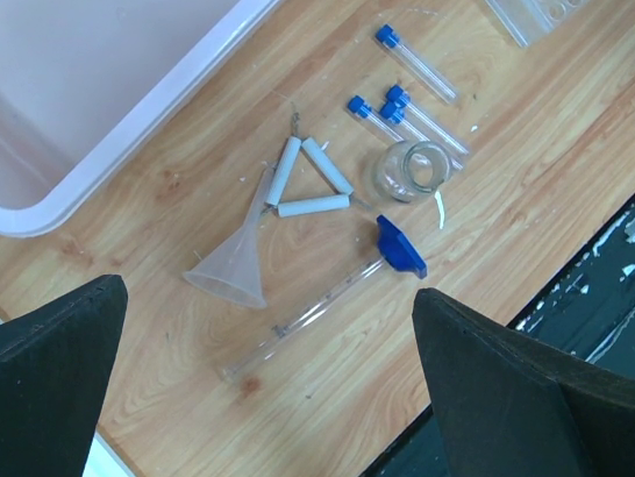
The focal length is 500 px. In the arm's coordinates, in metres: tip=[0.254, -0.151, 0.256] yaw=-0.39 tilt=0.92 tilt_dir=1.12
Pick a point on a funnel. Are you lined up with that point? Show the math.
Funnel: at (225, 275)
Where the gripper would land if it went straight down: (246, 267)
Gap right in the picture ≈ -0.015 m
Gap up in the picture ≈ -0.006 m
Picture right, in the arm's axes = (cos(yaw), sin(yaw)) = (cos(-0.39), sin(-0.39)) = (0.925, -0.380)
Picture up, in the arm's axes = (-sin(yaw), cos(yaw)) = (0.380, 0.925)
Move = gap right × picture right + gap up × picture up = -0.015 × (0.925, -0.380) + (-0.006) × (0.380, 0.925) = (-0.016, 0.000) m
New position = tip + move = (0.254, -0.151) + (-0.016, 0.000) = (0.238, -0.151) m
Length of the move = √((-0.016)² + 0.000²) = 0.016 m
Lined up (within 0.02 m)? 0.016 < 0.02, so yes
